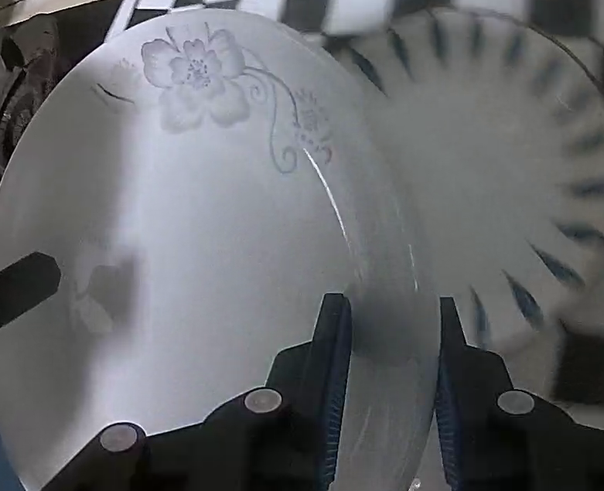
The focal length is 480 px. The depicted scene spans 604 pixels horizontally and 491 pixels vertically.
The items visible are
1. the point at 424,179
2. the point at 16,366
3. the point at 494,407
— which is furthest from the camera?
the point at 424,179

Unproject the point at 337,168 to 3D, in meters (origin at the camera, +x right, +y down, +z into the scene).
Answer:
(0.009, -0.020, 0.124)

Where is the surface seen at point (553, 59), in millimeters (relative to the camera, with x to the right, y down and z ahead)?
(136, -101, 221)

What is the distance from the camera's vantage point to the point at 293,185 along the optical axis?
0.141 meters

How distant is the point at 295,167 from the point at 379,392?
0.068 meters

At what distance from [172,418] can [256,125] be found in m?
0.110

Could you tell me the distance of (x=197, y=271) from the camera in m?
0.164

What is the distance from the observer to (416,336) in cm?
10.3

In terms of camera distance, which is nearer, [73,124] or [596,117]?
[73,124]

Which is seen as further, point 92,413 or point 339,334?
point 92,413

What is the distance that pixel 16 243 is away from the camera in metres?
0.196

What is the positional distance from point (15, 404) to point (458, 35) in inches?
12.02

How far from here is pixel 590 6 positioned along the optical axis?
211mm

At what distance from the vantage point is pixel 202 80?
0.156 metres

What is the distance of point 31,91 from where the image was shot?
1.542 ft

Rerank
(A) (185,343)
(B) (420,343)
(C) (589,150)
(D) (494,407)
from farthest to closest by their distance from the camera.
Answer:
(C) (589,150)
(A) (185,343)
(B) (420,343)
(D) (494,407)

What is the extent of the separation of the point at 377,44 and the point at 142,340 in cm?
20.6

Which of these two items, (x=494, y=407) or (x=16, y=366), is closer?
(x=494, y=407)

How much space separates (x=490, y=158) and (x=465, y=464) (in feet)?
0.661

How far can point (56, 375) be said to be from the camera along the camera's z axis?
0.191 meters

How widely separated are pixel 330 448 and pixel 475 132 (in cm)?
20.8

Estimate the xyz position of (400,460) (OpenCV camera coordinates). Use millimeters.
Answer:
(21, 51, 103)

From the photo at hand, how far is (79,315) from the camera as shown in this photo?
0.634 feet
